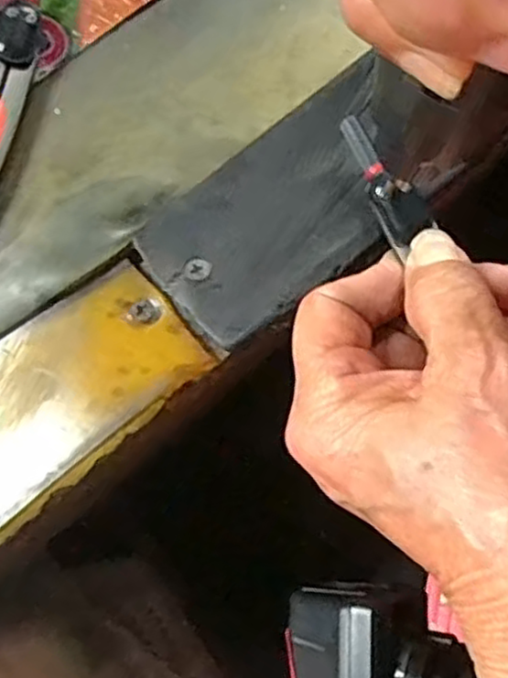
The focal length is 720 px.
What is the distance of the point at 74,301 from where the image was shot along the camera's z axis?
0.745 feet

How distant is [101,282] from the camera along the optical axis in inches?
9.00

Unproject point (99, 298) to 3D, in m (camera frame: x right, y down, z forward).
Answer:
(-0.047, -0.013, 0.228)

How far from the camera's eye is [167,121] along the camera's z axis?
0.791 feet

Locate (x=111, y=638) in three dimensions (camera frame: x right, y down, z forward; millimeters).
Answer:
(-80, 170, 416)

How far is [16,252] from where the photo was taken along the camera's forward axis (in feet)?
0.755

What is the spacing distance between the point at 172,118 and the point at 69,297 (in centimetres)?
6.9

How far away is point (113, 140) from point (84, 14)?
52 millimetres

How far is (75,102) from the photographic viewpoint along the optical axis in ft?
0.812

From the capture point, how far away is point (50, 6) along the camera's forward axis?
259mm

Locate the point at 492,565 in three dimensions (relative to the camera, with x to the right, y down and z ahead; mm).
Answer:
(49, 46, 145)

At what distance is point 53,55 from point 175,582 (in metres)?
0.325

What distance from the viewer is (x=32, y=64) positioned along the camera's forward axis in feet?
0.811

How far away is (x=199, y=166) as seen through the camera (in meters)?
0.236

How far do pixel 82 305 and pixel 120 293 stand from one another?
0.039 ft

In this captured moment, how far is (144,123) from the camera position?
242 mm
